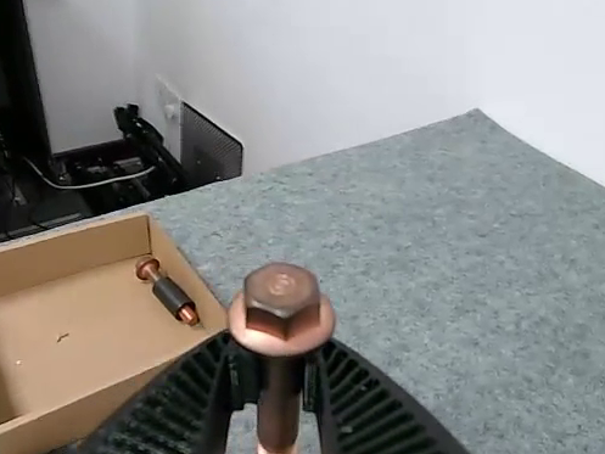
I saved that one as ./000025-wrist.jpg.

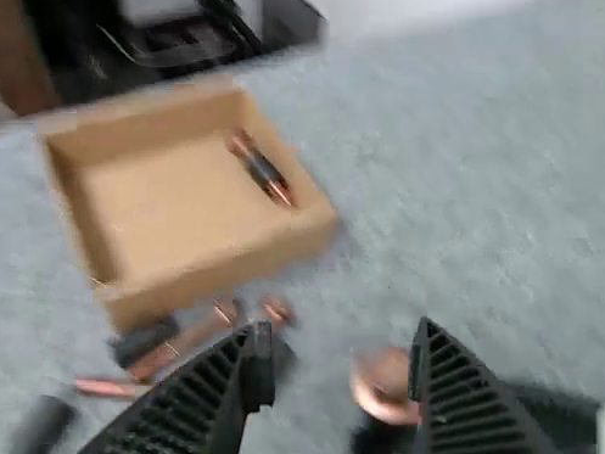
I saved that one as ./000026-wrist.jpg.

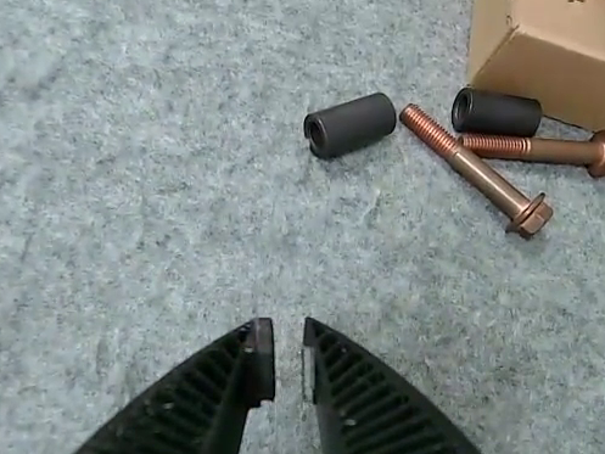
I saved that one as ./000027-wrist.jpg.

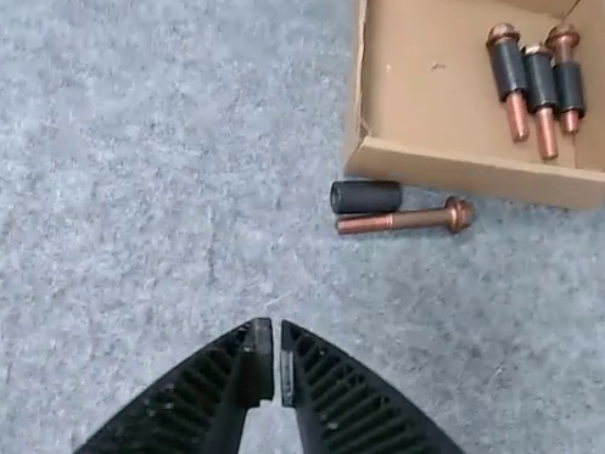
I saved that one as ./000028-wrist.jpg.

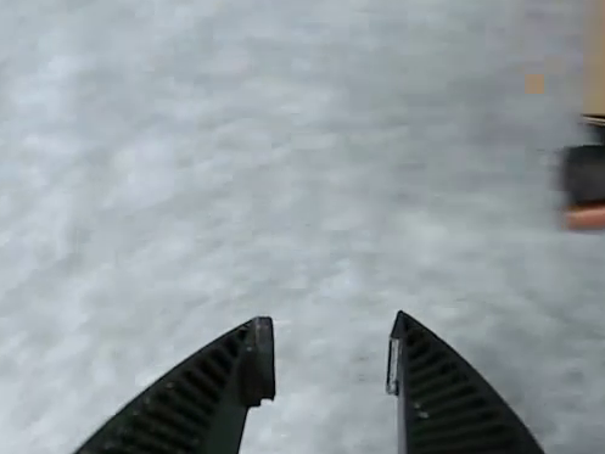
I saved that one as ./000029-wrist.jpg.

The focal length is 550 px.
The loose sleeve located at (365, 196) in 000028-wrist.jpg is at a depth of 29.7 centimeters.
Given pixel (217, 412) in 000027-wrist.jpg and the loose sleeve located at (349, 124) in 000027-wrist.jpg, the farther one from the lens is the loose sleeve located at (349, 124) in 000027-wrist.jpg.
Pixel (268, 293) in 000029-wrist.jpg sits 19.5 centimeters from the camera.
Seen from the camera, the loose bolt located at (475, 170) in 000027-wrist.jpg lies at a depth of 22.8 centimeters.
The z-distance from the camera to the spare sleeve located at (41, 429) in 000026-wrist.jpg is 33.1 centimeters.
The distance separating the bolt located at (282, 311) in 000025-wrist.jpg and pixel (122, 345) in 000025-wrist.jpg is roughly 38.2 centimeters.
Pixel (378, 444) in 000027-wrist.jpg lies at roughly 9.1 centimeters from the camera.
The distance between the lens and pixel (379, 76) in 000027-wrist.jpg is 25.8 centimeters.
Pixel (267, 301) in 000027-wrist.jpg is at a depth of 20.5 centimeters.
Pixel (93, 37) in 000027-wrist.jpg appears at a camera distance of 24.6 centimeters.
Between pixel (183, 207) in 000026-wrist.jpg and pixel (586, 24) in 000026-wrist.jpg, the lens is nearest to pixel (183, 207) in 000026-wrist.jpg.
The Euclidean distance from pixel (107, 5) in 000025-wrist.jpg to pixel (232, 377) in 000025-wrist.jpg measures 173.4 centimeters.
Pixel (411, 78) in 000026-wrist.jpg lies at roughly 57.4 centimeters from the camera.
